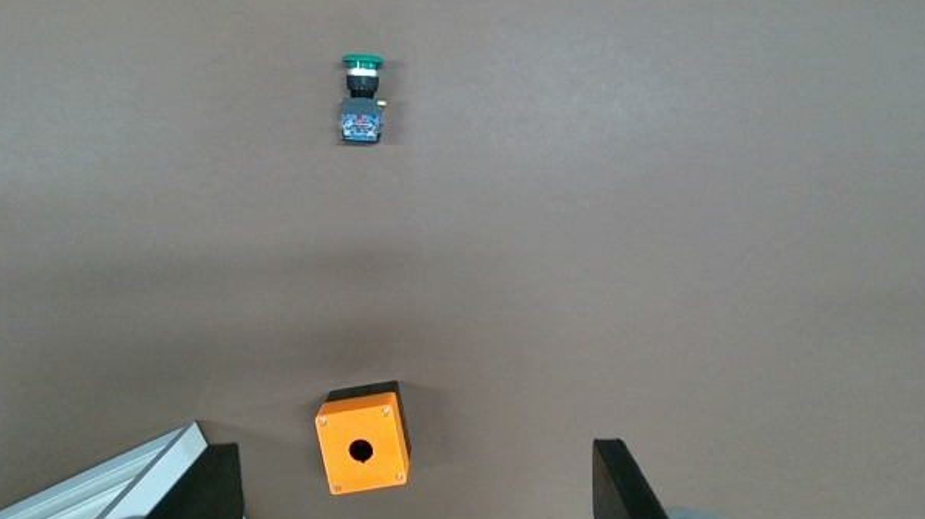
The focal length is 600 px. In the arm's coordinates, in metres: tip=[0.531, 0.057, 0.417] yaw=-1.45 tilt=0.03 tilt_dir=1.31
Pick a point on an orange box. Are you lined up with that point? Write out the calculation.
Orange box: at (362, 431)
Going straight down, the gripper lands at: (455, 249)
Offset right in the image ≈ -0.086 m
Offset up in the image ≈ -0.160 m
Image right, in the arm's axes = (cos(yaw), sin(yaw)) = (cos(-1.45), sin(-1.45)) = (0.121, -0.993)
Image up, in the arm's axes = (-sin(yaw), cos(yaw)) = (0.993, 0.121)
Move = offset right · image right + offset up · image up = -0.086 · (0.121, -0.993) + (-0.160) · (0.993, 0.121) = (-0.169, 0.066) m
Goal = tip + move = (0.531, 0.057) + (-0.169, 0.066) = (0.362, 0.123) m
Distance to move = √((-0.169)² + 0.066²) = 0.181 m
Lined up (within 0.02 m)? 0.181 ≥ 0.02, so no
